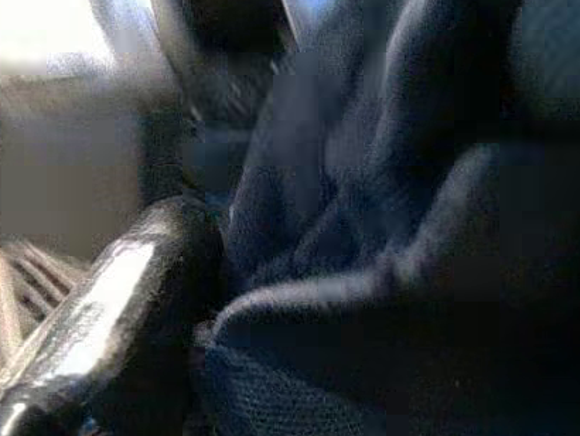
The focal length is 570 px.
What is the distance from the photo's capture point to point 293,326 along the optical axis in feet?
0.227

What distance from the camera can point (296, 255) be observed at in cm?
8.0

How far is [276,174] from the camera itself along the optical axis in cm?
8.8

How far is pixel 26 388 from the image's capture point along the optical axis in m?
0.059

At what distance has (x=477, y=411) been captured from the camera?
0.073 m

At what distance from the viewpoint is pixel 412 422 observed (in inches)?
2.90

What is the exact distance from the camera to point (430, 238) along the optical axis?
0.198ft

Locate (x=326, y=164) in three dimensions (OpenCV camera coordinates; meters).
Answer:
(0.005, -0.007, 0.081)

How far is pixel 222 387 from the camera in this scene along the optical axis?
0.071 m

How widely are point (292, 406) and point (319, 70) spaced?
50 mm

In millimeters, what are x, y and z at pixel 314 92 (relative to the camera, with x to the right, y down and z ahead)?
(4, -19, 87)

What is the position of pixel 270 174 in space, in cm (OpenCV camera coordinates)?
(-0.3, -0.7, 8.8)

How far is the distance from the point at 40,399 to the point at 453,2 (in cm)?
5.7

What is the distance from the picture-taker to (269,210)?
87mm
